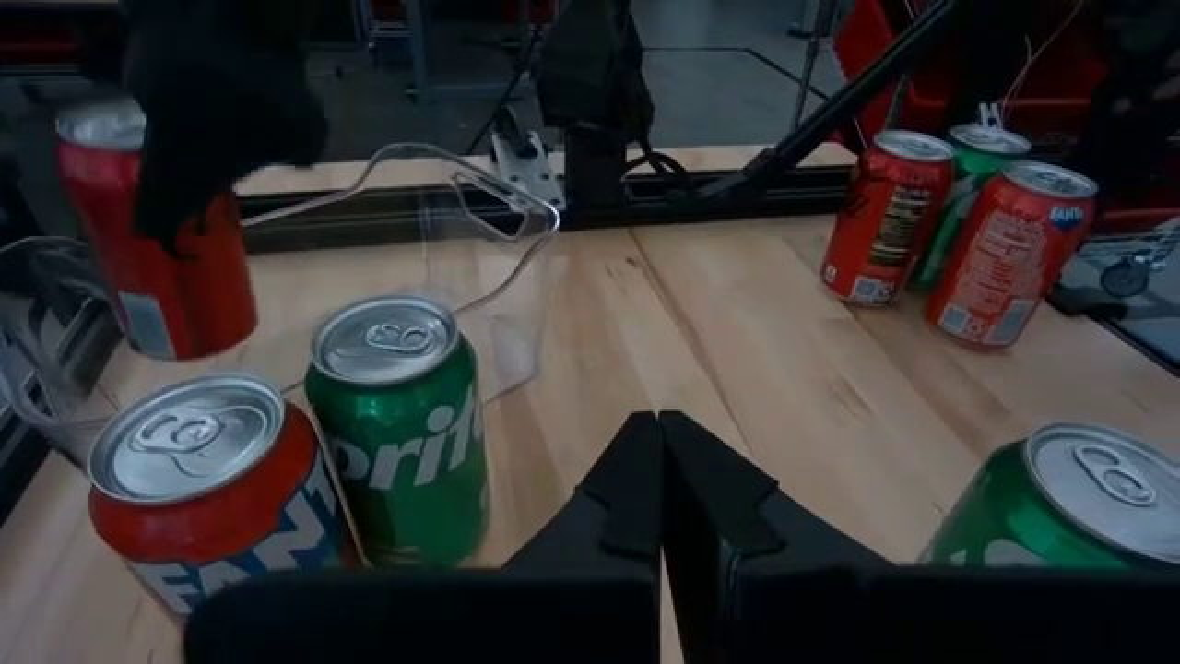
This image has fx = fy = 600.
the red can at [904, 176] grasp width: 0.064 meters
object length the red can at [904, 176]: 0.127 meters
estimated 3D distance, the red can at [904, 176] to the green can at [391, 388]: 0.370 meters
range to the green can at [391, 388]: 0.212 meters
